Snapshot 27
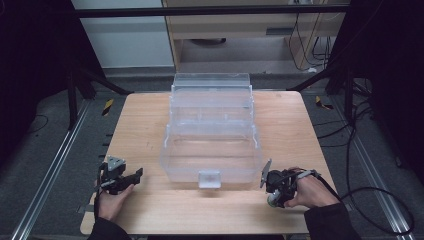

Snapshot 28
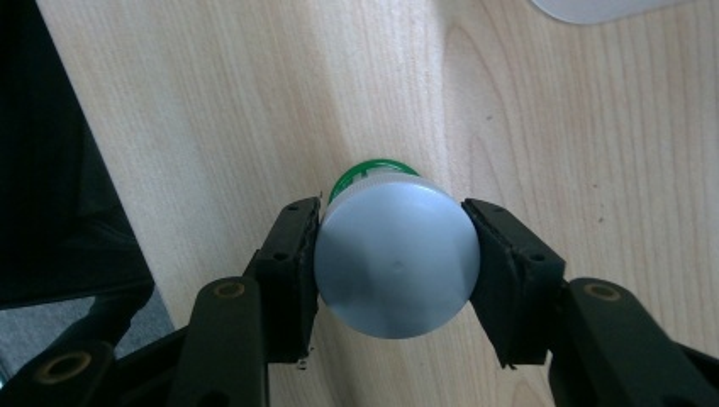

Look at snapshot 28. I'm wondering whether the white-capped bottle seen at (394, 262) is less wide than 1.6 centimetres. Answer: no
